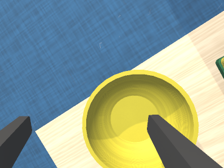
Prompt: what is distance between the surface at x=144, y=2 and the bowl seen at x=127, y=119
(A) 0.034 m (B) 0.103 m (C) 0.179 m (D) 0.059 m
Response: (B)

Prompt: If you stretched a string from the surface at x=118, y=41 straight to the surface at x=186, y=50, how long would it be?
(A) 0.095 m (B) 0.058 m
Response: (B)

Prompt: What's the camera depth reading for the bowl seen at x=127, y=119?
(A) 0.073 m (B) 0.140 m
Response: (B)

